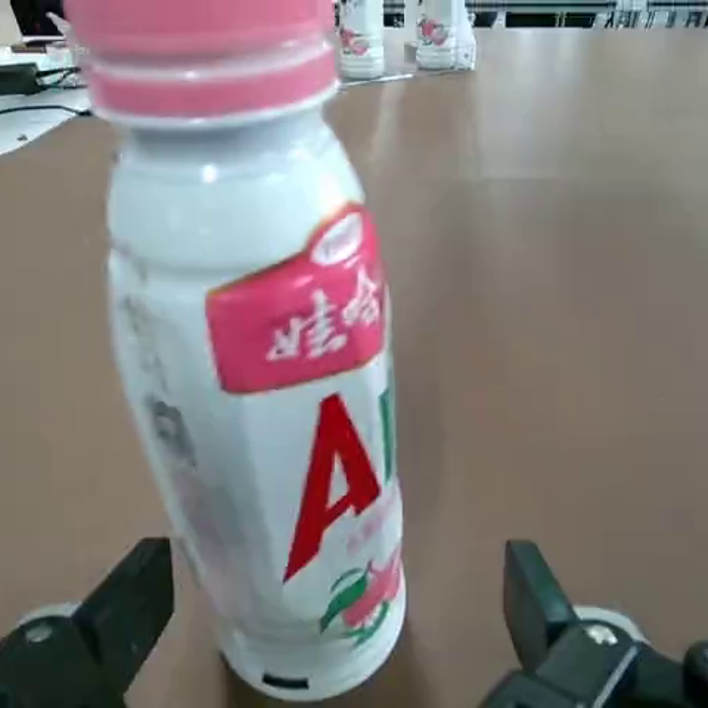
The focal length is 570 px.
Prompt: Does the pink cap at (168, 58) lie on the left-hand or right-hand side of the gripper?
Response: left

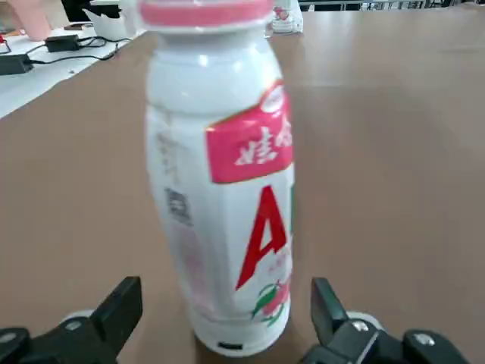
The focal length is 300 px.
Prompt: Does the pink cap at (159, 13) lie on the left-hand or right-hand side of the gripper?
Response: left

